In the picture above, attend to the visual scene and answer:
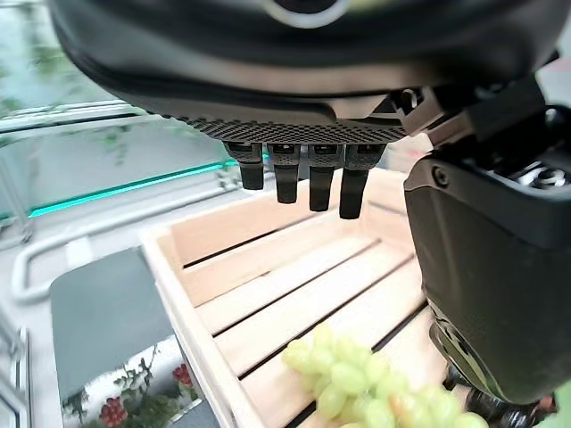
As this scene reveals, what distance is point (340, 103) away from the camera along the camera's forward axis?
5.9 centimetres

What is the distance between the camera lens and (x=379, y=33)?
45mm

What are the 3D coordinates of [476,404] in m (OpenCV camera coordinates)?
(0.138, 0.140, 0.208)

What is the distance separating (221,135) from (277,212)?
343 millimetres

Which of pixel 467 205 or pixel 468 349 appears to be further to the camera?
pixel 468 349

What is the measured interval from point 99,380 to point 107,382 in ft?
0.042

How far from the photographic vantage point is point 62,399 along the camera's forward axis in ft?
0.890

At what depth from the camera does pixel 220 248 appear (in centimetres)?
38.2

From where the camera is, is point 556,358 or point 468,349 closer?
point 556,358

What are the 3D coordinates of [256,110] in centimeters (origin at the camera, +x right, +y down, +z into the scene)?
(-0.9, -2.5, 6.0)

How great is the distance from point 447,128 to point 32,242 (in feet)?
6.136

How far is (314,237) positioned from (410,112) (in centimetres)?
41.2

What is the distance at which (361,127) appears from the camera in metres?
0.072

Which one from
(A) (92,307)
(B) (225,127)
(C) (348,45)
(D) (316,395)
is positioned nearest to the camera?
(C) (348,45)

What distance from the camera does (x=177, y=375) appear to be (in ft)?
0.932

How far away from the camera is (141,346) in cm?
32.3

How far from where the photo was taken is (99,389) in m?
0.278
